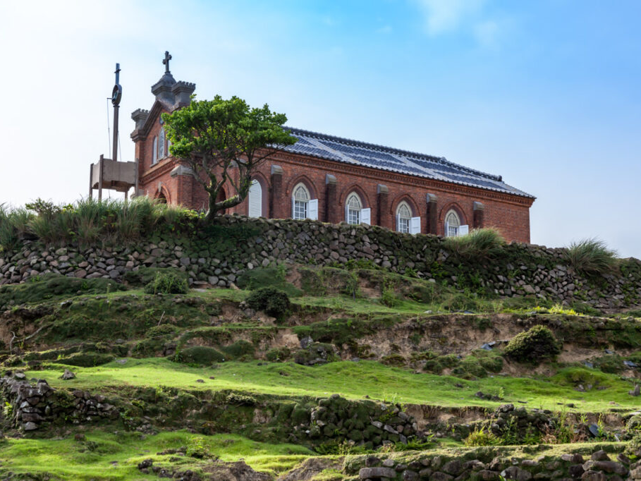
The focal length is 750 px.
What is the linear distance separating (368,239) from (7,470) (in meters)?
20.1

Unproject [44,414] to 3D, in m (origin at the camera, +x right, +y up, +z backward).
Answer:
(-4.96, -3.12, -13.39)

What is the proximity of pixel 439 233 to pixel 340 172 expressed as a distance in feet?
24.0

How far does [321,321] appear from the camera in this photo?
21.7 meters

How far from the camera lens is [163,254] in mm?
25900

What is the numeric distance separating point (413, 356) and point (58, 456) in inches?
422

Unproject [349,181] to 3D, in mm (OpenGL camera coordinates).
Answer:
(1578, 3218, -40861)

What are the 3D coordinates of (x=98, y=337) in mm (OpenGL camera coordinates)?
(-6072, -2650, -20378)

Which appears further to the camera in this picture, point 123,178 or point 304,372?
point 123,178

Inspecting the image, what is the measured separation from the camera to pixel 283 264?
2675cm

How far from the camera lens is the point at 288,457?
43.4 feet

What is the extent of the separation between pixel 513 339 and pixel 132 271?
1247cm

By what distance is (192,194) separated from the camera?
37.3 metres

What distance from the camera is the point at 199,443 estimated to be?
13.5m

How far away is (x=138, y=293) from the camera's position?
22743 mm

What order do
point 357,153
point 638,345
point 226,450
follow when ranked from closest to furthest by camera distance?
point 226,450
point 638,345
point 357,153

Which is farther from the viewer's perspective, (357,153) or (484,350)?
(357,153)

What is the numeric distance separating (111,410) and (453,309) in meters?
14.4

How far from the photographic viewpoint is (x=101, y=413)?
45.6 feet

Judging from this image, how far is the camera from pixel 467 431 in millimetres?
14740

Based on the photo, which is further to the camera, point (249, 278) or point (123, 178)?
point (123, 178)

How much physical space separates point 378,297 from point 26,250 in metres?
12.2

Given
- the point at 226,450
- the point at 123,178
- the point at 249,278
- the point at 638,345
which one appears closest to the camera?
the point at 226,450
